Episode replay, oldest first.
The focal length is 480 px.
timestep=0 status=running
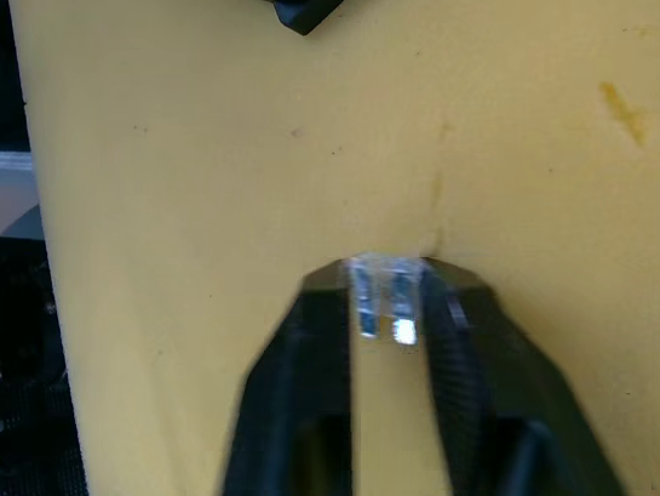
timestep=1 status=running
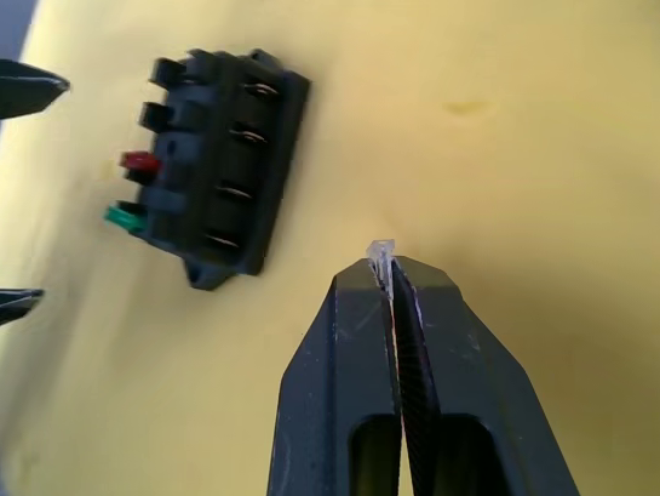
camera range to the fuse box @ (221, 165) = 0.144m
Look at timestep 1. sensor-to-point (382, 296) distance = 0.076m
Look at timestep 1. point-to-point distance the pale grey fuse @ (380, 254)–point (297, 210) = 0.047m
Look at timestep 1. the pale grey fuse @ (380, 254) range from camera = 0.106m
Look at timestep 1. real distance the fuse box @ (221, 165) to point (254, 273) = 0.035m
